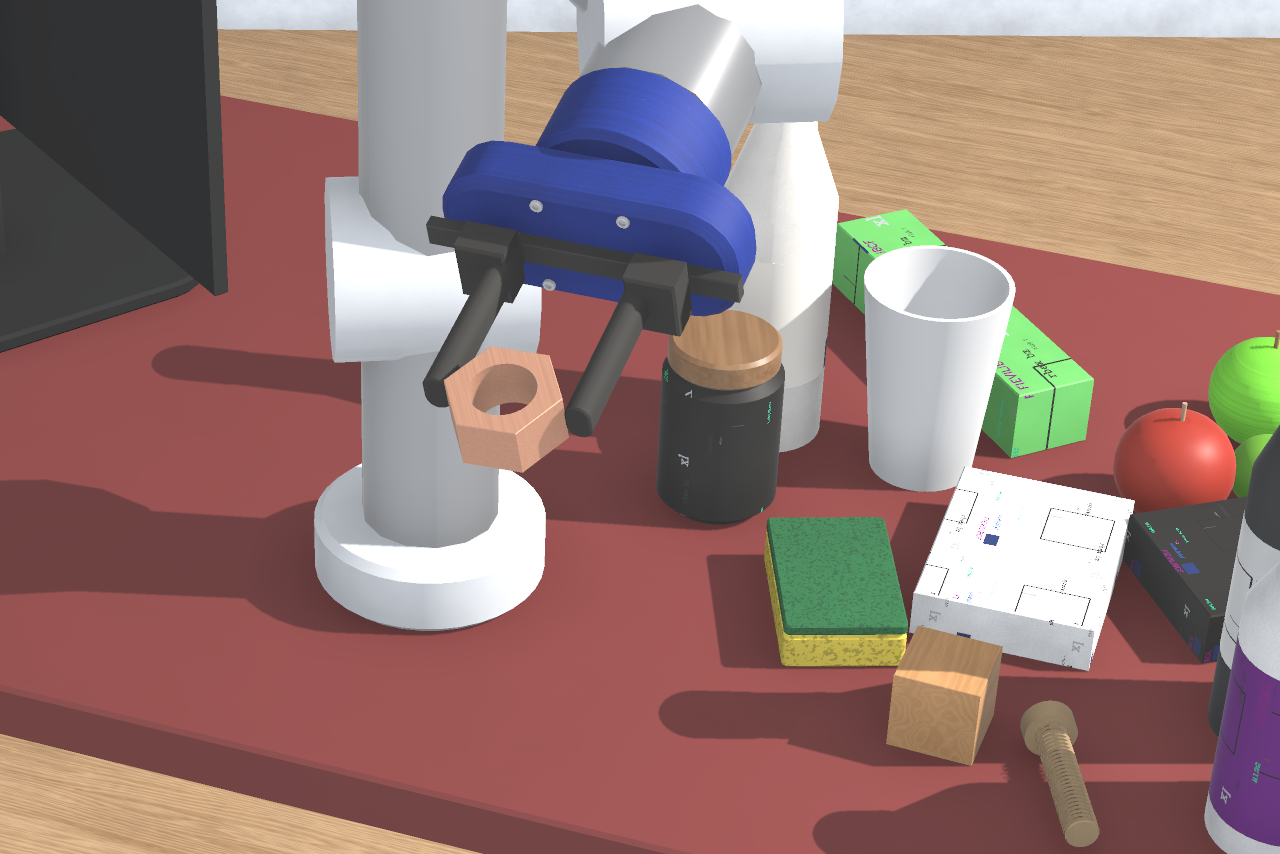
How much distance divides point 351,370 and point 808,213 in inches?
11.16

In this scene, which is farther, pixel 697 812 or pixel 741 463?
pixel 741 463

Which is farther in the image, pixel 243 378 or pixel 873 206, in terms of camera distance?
pixel 873 206

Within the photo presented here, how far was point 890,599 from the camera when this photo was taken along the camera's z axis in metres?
1.430

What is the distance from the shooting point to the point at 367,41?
1.298 metres

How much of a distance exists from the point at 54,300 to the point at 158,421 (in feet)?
0.414

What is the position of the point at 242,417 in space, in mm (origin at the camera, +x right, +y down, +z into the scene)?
(-211, -5, 1587)

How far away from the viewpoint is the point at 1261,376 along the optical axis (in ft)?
5.140

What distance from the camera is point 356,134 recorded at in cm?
186.2

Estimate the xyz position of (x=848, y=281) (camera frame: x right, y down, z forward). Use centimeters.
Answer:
(11.9, -8.3, 171.0)

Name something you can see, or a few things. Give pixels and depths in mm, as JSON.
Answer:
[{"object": "nut", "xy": [512, 431], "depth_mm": 1036}, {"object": "box", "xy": [1024, 566], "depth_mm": 1457}]

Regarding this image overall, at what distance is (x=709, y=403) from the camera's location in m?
1.475

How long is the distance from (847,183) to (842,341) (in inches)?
76.02

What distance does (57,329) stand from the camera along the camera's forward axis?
1.645 metres

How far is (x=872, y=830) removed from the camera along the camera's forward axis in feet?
4.353

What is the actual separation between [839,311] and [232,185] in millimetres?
380

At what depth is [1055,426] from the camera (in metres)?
1.585

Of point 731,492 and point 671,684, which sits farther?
point 731,492
